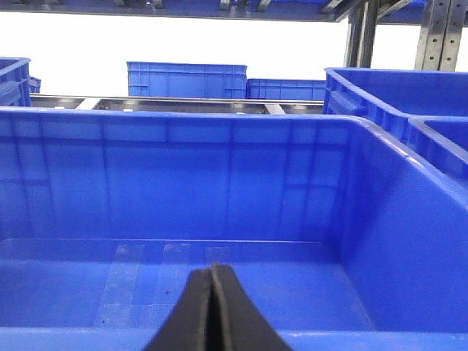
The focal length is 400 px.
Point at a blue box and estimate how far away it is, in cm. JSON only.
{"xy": [151, 79], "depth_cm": 112.9}
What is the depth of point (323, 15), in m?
1.422
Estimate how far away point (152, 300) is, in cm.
37.6
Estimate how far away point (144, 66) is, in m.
1.121
